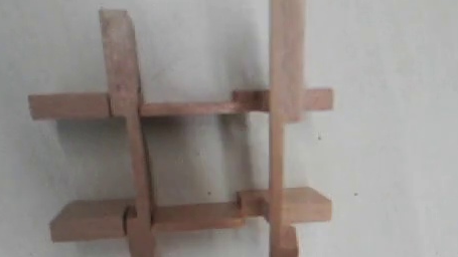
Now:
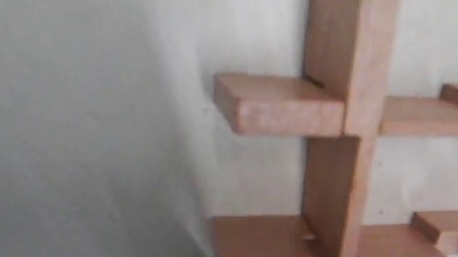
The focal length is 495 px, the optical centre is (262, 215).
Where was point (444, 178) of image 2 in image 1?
[255, 163]
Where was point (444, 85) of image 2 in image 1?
[233, 92]
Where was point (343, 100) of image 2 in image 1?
[107, 93]
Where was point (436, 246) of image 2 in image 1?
[241, 210]
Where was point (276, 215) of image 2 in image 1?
[120, 198]
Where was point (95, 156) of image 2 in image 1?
out of view
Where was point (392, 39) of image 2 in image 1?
[128, 50]
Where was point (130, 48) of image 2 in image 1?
out of view
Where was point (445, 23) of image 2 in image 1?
[223, 47]
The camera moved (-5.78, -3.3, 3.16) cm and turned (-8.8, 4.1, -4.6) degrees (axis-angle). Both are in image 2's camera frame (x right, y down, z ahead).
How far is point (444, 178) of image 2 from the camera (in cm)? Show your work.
In image 1: (255, 163)
Lens distortion: small
Corrected for the turn = (255, 163) rotated by (8.8, -4.1, 4.6) degrees = (226, 82)
Disparity in x = 226 − 444 = -218 px
Pixels from centre = 226 − 262 = -36 px
Depth = (focal length × move right − pixels from centre × move ahead) / disparity = (495 × (-5.78) − (-36) × 3.16) / (-218) = (-2861.1 − (-113.76)) / (-218) = -2747.34 / (-218) = 12.6 cm
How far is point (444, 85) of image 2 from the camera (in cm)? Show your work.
In image 1: (233, 92)
Lens distortion: small
Corrected for the turn = (233, 92) rotated by (8.8, -4.1, 4.6) degrees = (208, 3)
Disparity in x = 208 − 444 = -236 px
Pixels from centre = 208 − 262 = -54 px
Depth = (focal length × move right − pixels from centre × move ahead) / disparity = (495 × (-5.78) − (-54) × 3.16) / (-236) = (-2861.1 − (-170.64)) / (-236) = -2690.46 / (-236) = 11.4 cm
